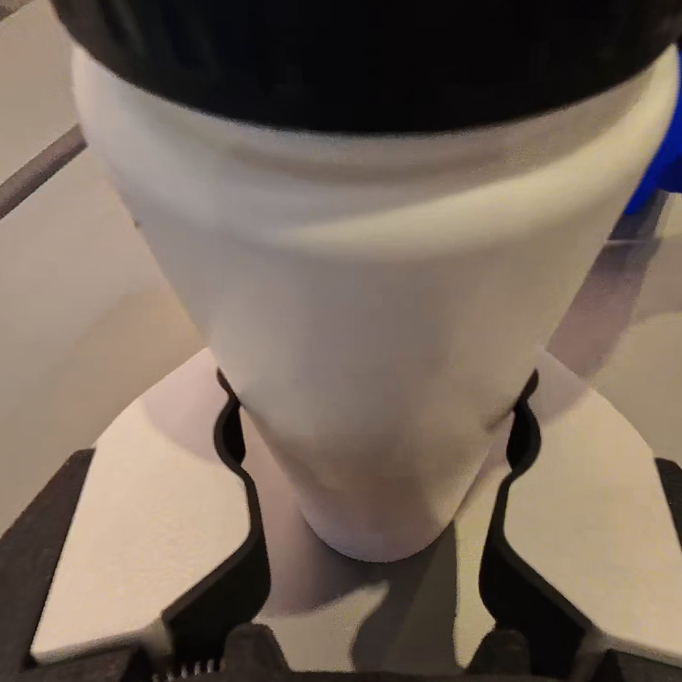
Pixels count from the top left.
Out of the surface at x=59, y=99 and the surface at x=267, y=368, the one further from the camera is the surface at x=59, y=99.
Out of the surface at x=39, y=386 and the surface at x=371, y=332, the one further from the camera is the surface at x=39, y=386.
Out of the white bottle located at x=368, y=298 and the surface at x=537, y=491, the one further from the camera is the surface at x=537, y=491.
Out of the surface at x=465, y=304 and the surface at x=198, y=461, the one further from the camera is the surface at x=198, y=461.
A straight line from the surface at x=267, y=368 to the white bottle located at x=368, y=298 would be 26 mm long.
